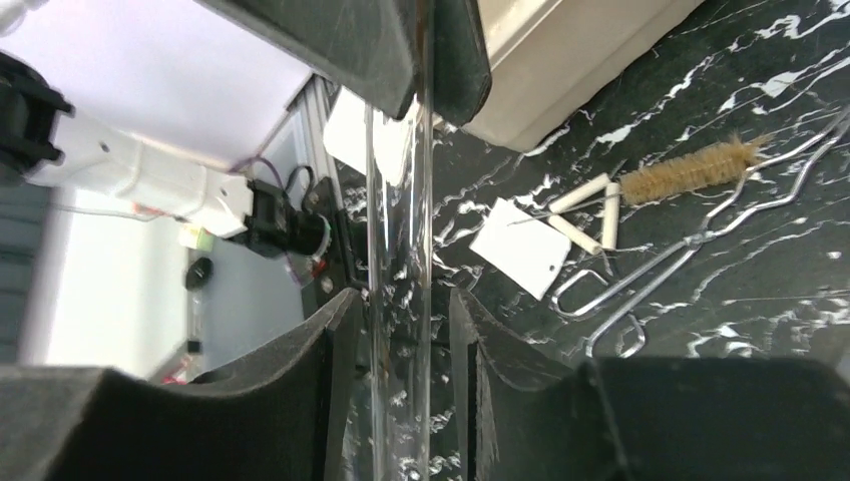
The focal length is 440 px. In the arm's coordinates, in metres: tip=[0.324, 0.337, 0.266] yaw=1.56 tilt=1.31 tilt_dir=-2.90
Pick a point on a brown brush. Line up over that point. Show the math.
Brown brush: at (716, 165)
Going straight down, the gripper lands at: (402, 296)
Gap right in the picture ≈ 0.077 m
Gap up in the picture ≈ 0.114 m
Picture right, in the arm's axes = (cos(yaw), sin(yaw)) = (cos(1.56), sin(1.56)) = (0.011, 1.000)
Picture up, in the arm's axes = (-sin(yaw), cos(yaw)) = (-1.000, 0.011)
Move = gap right × picture right + gap up × picture up = 0.077 × (0.011, 1.000) + 0.114 × (-1.000, 0.011) = (-0.113, 0.078) m
New position = tip + move = (0.324, 0.337) + (-0.113, 0.078) = (0.211, 0.415) m
Distance to move = √((-0.113)² + 0.078²) = 0.137 m
Lined up before moving (within 0.02 m)? 0.137 ≥ 0.02, so no
